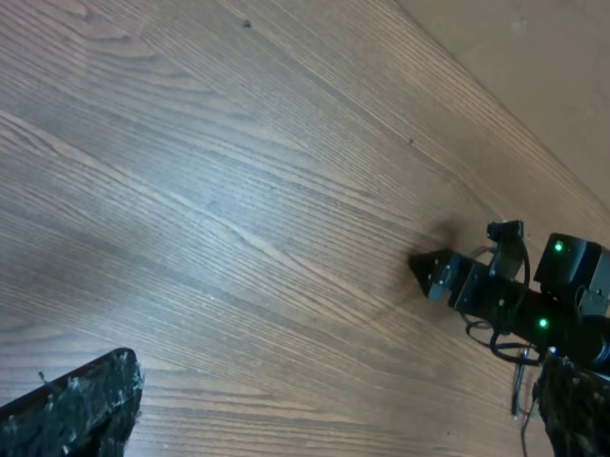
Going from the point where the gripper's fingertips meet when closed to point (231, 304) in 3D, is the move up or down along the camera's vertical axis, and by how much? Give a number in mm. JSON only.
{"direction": "down", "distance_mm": 52}

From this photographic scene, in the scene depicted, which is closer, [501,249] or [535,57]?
[501,249]

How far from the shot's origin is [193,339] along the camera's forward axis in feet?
1.52

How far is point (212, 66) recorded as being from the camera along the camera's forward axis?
1.518ft

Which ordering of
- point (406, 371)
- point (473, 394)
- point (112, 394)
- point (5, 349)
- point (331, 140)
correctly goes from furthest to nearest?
1. point (473, 394)
2. point (406, 371)
3. point (331, 140)
4. point (5, 349)
5. point (112, 394)

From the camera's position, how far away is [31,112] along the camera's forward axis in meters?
0.40

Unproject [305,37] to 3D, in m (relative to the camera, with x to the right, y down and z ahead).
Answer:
(0.002, -0.234, 0.506)

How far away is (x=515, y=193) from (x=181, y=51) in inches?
21.80

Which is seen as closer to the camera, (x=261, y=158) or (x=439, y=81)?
(x=261, y=158)

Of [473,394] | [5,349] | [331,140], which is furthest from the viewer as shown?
[473,394]

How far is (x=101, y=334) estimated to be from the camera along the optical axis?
16.81 inches

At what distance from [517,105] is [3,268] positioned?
0.71 m

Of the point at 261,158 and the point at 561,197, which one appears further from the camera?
the point at 561,197

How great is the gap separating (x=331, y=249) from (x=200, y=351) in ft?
0.64

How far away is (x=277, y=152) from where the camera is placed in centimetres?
49.6

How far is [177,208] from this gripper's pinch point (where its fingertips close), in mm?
389

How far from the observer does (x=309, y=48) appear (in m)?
0.51

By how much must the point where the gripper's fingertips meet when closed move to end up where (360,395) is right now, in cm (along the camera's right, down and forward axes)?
(6.7, 19.3, 46.0)

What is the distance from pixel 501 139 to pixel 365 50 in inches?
11.17

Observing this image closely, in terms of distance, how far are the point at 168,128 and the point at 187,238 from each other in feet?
0.38

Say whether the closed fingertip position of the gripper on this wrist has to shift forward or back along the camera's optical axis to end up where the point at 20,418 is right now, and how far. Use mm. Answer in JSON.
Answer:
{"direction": "back", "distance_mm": 27}

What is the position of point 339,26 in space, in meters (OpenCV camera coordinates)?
(0.046, -0.260, 0.526)

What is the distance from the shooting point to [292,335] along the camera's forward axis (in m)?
0.51

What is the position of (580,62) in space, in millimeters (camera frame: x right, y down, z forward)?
(366, -221, 511)

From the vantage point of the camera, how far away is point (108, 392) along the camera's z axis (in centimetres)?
8.5

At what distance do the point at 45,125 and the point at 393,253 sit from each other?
0.42m

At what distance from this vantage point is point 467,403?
641 mm
